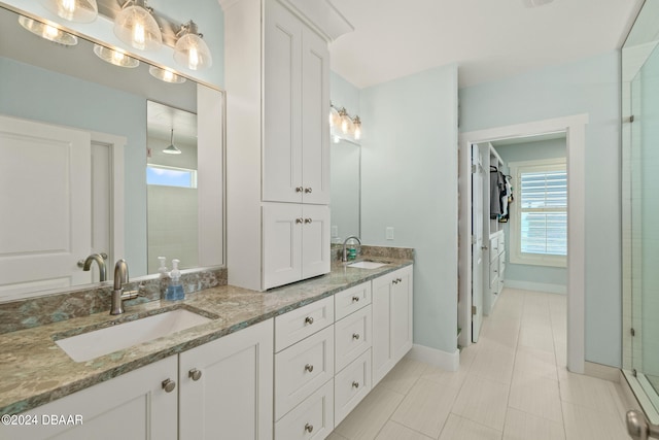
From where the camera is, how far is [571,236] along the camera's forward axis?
2391 mm

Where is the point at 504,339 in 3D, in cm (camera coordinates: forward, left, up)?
(305, -181, -124)

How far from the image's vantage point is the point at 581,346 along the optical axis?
2.37 m

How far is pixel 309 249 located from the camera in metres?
1.84

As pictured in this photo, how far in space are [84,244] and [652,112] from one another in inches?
125

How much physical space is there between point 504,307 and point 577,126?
2673mm

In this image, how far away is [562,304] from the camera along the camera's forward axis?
4.18 m

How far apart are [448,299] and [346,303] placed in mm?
1225

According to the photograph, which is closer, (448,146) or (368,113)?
(448,146)

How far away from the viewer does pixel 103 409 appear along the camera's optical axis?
772mm

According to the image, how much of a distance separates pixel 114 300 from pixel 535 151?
590cm

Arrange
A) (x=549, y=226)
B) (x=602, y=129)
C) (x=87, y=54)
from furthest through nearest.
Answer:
1. (x=549, y=226)
2. (x=602, y=129)
3. (x=87, y=54)

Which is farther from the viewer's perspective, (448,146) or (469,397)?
(448,146)

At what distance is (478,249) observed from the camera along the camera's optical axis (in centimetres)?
305

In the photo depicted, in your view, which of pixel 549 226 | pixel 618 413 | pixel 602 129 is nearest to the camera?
pixel 618 413

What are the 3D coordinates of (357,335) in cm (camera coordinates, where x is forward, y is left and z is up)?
(182, -17, -71)

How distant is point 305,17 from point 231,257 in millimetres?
1479

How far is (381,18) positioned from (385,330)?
213cm

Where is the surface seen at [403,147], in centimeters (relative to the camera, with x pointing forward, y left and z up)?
(271, -68, 67)

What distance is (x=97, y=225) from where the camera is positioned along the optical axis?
125 centimetres

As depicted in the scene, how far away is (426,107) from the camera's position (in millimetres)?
2588

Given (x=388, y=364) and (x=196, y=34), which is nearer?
(x=196, y=34)

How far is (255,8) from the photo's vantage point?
60.9 inches
